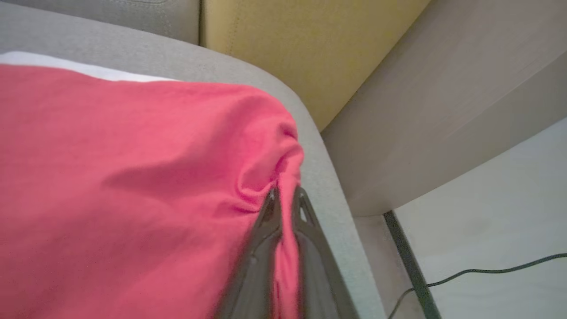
distance camera to the spot at pixel x=282, y=40: 12.7 in
the spot at pixel x=495, y=76 depth: 11.1 in
the spot at pixel x=518, y=100 vs the spot at pixel x=391, y=176 farther: The spot at pixel x=391, y=176
estimated depth of the spot at pixel x=298, y=11: 11.5 in
range to the spot at pixel x=379, y=50: 14.8 in
